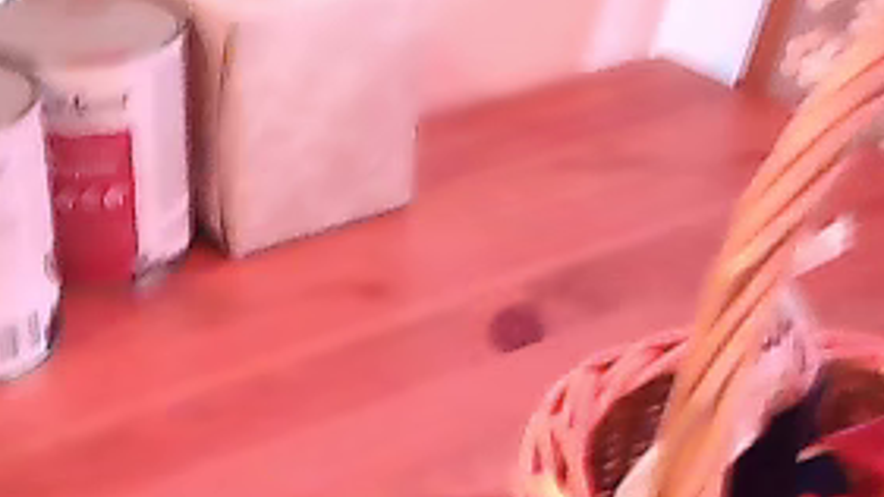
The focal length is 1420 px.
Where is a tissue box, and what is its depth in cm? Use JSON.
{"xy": [300, 64], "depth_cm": 67.9}
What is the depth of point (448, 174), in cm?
80.4
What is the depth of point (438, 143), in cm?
83.6
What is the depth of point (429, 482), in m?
0.567
